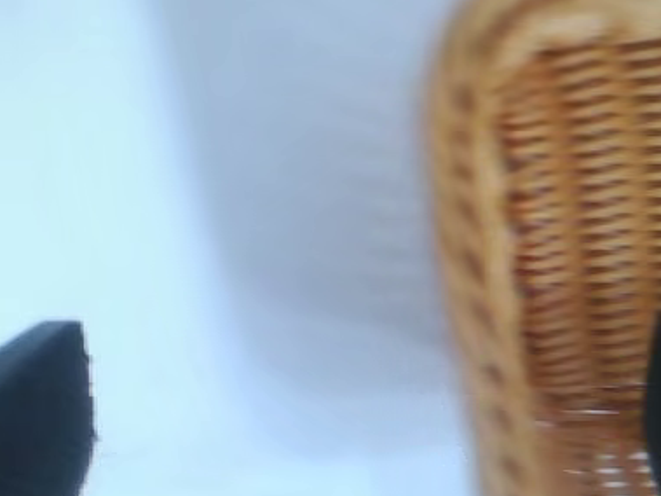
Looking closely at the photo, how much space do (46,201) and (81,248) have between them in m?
0.017

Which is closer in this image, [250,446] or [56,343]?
[56,343]

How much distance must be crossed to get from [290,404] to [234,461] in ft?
0.087

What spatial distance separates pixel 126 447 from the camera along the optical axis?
296 millimetres

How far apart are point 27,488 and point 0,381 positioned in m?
0.014

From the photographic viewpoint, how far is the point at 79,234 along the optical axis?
27.2 cm

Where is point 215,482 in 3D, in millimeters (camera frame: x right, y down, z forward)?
(-37, 77, 305)

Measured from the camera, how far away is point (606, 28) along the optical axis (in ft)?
0.732

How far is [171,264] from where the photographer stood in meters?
0.279

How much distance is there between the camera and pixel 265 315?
0.946 feet

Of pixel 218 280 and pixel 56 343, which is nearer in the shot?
pixel 56 343

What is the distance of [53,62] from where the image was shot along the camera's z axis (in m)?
0.256

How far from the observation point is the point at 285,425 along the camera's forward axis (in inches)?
11.86

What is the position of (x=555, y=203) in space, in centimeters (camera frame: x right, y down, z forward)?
(6.9, -1.4, 27.1)

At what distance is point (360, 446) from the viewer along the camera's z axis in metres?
0.308

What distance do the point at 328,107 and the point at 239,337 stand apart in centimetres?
7.8

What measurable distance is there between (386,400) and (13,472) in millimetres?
208

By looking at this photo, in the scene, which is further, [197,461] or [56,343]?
[197,461]

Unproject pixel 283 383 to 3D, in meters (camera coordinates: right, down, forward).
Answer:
(-0.015, 0.044, 0.297)

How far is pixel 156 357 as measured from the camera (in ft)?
0.945

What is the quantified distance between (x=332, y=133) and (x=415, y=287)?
58 millimetres
